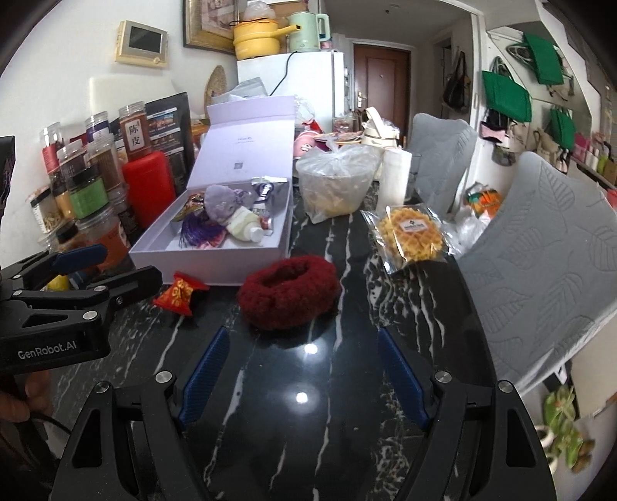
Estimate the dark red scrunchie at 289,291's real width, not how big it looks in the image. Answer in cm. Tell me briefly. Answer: Roughly 7.3cm.
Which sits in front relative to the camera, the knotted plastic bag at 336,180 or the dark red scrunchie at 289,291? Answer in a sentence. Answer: The dark red scrunchie sits closer.
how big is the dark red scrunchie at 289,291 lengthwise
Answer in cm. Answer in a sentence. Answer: I'd say 10.5cm.
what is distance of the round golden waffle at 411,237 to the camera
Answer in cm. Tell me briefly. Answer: Close to 28.8cm.
